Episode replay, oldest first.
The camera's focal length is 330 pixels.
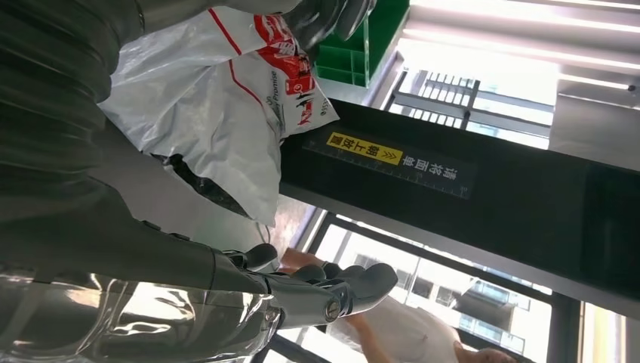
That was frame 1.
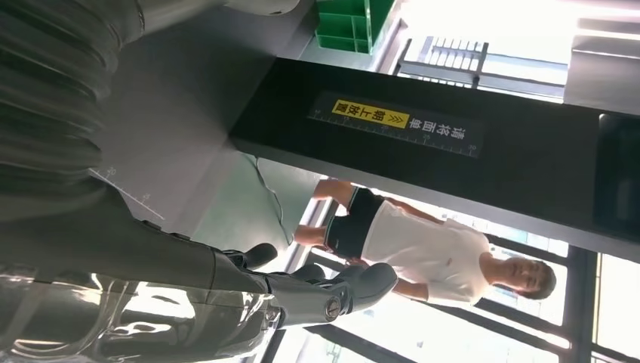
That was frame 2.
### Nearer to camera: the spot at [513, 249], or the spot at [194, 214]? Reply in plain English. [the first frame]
Between the spot at [513, 249] and the spot at [194, 214], the one more in the foreground is the spot at [513, 249].

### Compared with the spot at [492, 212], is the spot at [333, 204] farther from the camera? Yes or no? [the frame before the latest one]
yes

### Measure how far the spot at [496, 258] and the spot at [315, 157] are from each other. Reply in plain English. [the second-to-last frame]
Straight-line distance, the spot at [496, 258] to the spot at [315, 157]: 8.4 inches.

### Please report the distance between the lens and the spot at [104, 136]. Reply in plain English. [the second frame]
Measured from the camera, the spot at [104, 136] is 10.1 inches away.

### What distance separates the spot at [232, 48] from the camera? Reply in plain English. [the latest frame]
The estimated depth of the spot at [232, 48] from the camera is 14.4 inches.

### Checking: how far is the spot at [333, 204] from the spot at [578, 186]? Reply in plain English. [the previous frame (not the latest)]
The distance of the spot at [333, 204] from the spot at [578, 186] is about 9.6 inches.

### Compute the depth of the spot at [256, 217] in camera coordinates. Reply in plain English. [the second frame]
Looking through the camera, the spot at [256, 217] is about 22.8 inches away.

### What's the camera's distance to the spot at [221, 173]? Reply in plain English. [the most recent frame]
The picture puts the spot at [221, 173] at a depth of 16.2 inches.

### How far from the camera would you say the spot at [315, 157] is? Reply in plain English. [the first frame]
Relative to the camera, the spot at [315, 157] sits at a depth of 15.0 inches.

